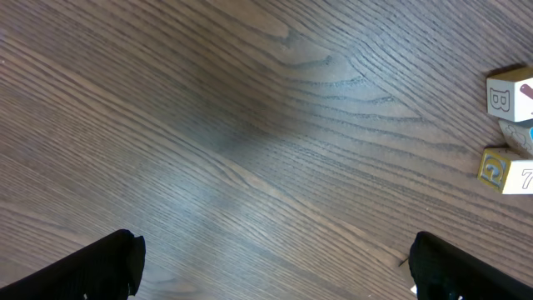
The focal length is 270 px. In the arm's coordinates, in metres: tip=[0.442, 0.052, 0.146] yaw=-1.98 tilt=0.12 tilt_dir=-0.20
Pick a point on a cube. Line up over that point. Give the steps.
Cube: pixel (510, 86)
Where the gripper would land: (271, 131)
Error right in the image ≈ 0.171 m
Error up in the image ≈ 0.045 m
Image right, in the arm's axes = (cos(yaw), sin(yaw)) = (cos(-1.98), sin(-1.98)) = (-0.398, -0.917)
Image up, in the arm's axes = (-sin(yaw), cos(yaw)) = (0.917, -0.398)
Move = error right × image right + error up × image up = 0.171 × (-0.398, -0.917) + 0.045 × (0.917, -0.398) = (-0.027, -0.175) m
Target = tip + move = (0.442, 0.052) + (-0.027, -0.175) = (0.415, -0.123) m
Distance to move = √((-0.027)² + (-0.175)²) = 0.177 m
Lined up before the move (within 0.02 m)? 0.177 ≥ 0.02, so no
